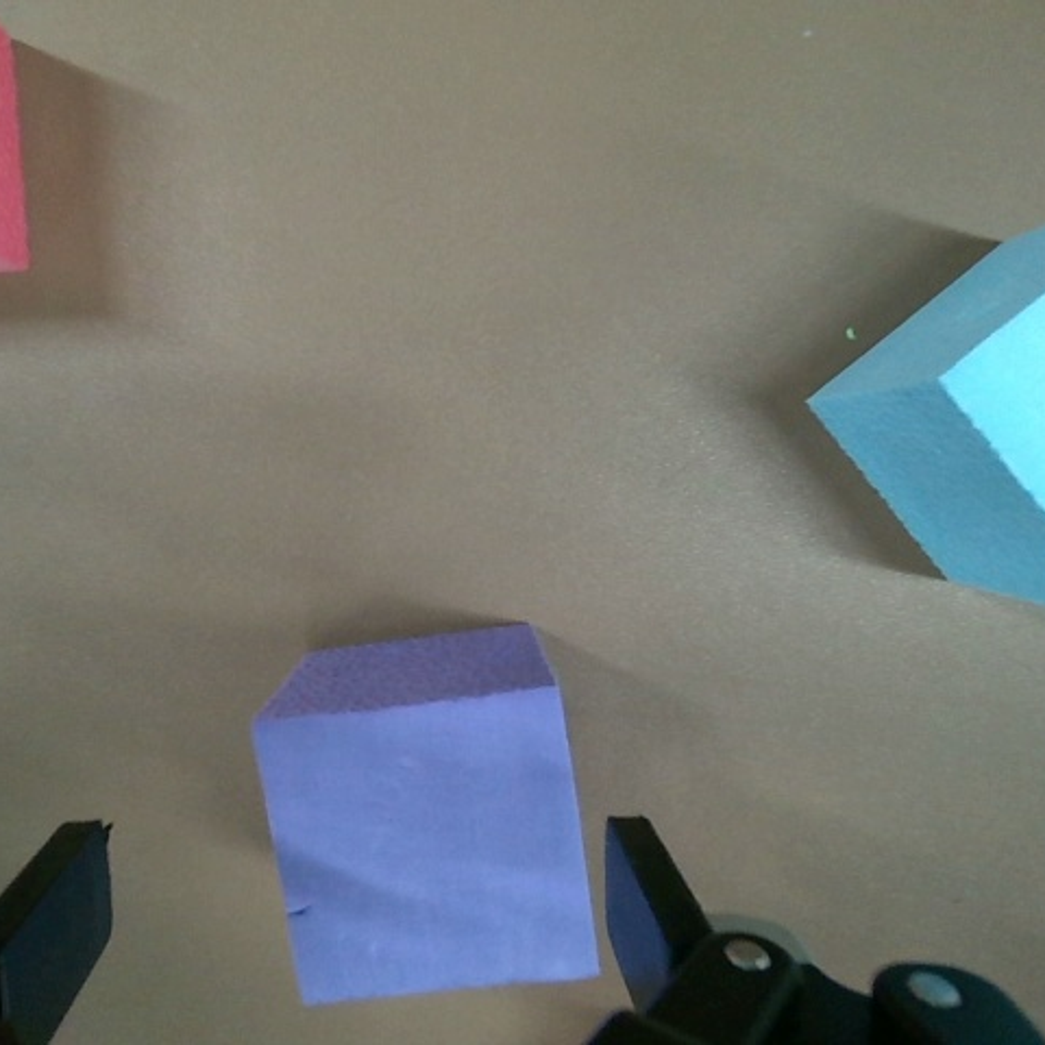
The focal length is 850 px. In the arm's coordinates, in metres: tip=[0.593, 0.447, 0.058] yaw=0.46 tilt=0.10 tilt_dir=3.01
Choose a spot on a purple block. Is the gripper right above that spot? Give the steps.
Purple block: at (421, 841)
Where the gripper would land: (357, 832)
Error right in the picture ≈ 0.013 m
Error up in the picture ≈ 0.000 m
Picture right, in the arm's axes = (cos(yaw), sin(yaw)) = (cos(0.46), sin(0.46)) = (0.896, 0.444)
Picture up, in the arm's axes = (-sin(yaw), cos(yaw)) = (-0.444, 0.896)
Move = error right × picture right + error up × picture up = 0.013 × (0.896, 0.444) + 0.000 × (-0.444, 0.896) = (0.012, 0.006) m
Target = tip + move = (0.593, 0.447) + (0.012, 0.006) = (0.605, 0.453) m
Length of the move = √(0.012² + 0.006²) = 0.013 m
Lined up (within 0.02 m)? 0.013 < 0.02, so yes
